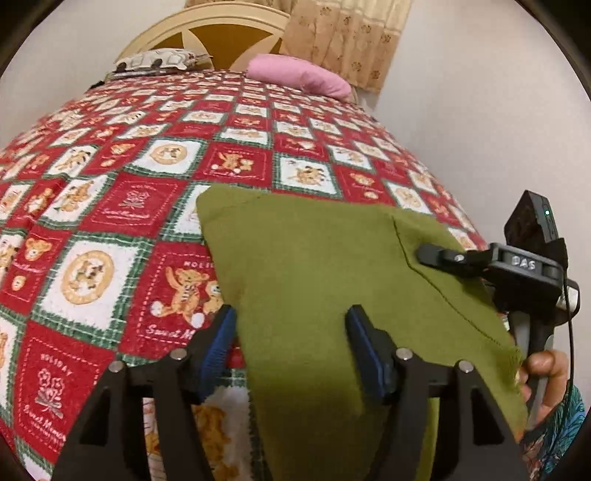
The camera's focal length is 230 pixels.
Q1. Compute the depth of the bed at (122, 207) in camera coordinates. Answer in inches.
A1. 7 in

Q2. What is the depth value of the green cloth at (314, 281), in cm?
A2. 13 cm

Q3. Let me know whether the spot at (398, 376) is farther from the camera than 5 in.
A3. No

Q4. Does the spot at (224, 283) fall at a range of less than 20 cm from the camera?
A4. Yes

